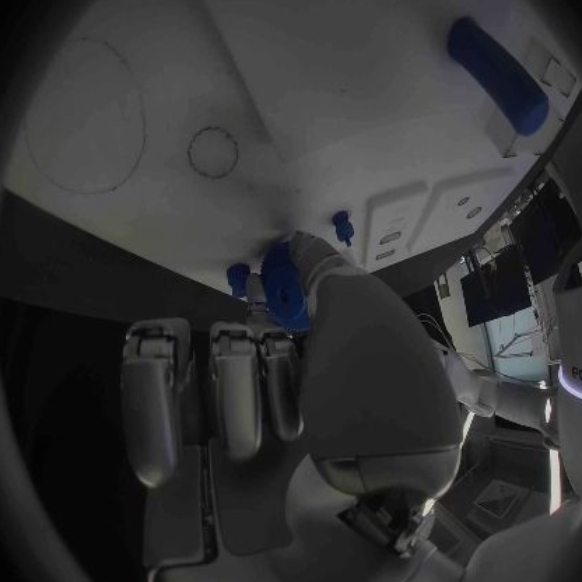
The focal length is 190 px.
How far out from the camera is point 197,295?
199mm

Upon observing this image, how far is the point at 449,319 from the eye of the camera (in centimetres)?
220.4

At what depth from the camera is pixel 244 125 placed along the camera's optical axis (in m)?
0.067

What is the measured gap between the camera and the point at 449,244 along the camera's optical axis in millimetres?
255

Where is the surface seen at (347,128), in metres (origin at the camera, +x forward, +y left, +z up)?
(0.064, -0.022, 0.054)

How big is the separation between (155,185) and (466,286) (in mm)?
1756

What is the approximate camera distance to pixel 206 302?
22.1cm

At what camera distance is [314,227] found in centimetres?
14.6

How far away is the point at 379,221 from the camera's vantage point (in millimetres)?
143

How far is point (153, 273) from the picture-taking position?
13.7 centimetres

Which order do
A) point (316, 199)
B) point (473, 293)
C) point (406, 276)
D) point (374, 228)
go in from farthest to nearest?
point (473, 293), point (406, 276), point (374, 228), point (316, 199)

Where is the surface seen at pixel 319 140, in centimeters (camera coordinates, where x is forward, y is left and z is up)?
(6.8, -1.1, 5.0)

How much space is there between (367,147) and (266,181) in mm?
58

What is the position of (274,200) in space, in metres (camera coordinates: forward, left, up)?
(0.112, 0.010, 0.045)

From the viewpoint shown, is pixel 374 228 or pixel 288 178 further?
pixel 374 228

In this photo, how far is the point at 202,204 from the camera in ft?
0.319

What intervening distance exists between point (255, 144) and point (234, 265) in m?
0.098

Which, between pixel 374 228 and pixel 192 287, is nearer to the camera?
pixel 374 228

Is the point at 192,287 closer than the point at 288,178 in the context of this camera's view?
No

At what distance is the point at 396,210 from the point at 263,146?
0.362 ft

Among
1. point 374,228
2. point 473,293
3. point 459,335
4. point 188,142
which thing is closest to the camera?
point 188,142

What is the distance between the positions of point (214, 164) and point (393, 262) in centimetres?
26.3
